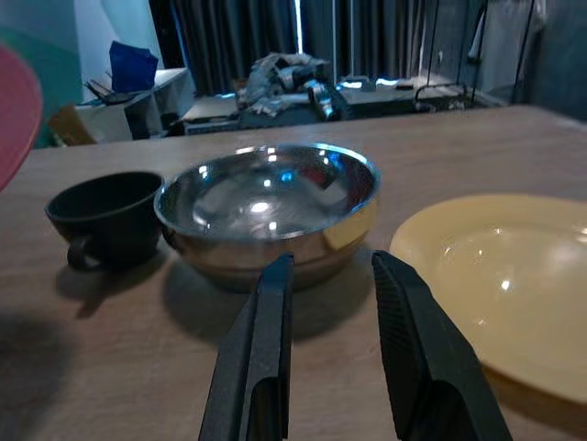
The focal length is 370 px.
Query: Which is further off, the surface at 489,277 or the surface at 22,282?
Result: surface at 22,282
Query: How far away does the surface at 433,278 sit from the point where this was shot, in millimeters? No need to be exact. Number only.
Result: 254
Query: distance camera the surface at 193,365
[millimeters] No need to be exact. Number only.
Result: 230
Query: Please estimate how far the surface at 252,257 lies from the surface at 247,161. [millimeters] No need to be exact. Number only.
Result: 132
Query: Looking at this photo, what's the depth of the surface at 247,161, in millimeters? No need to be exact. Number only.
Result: 334
